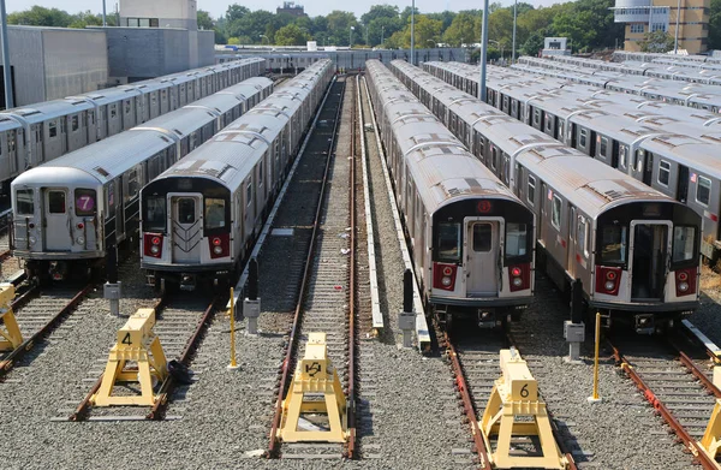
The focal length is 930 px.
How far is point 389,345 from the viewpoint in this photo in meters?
14.6

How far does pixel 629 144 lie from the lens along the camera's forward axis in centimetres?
2236

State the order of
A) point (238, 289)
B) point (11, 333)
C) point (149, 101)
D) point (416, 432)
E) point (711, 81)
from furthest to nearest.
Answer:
point (711, 81) → point (149, 101) → point (238, 289) → point (11, 333) → point (416, 432)

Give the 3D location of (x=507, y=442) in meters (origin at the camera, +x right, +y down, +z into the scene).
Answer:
(1.67, 2.36, 10.52)

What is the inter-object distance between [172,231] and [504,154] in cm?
889

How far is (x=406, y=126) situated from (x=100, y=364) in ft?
46.1

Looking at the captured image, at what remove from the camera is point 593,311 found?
1494cm

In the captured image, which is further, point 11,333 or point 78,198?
point 78,198

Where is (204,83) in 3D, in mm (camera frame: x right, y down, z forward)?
(-8903, -8662, 52969)

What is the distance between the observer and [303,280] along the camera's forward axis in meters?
18.2

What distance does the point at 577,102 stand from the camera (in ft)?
104

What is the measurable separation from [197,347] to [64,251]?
181 inches

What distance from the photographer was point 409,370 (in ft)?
44.2

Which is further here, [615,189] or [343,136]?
[343,136]

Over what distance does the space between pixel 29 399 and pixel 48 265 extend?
20.1 ft

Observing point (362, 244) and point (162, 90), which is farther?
point (162, 90)

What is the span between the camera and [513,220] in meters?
14.4

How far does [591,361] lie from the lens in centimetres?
1392

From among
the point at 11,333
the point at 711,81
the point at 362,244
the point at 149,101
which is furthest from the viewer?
the point at 711,81

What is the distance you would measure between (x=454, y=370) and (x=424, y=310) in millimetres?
2768

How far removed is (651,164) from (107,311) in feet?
41.1

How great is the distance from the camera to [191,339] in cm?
1461

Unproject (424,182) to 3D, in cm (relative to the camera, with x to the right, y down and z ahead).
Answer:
(118, -97, 1692)
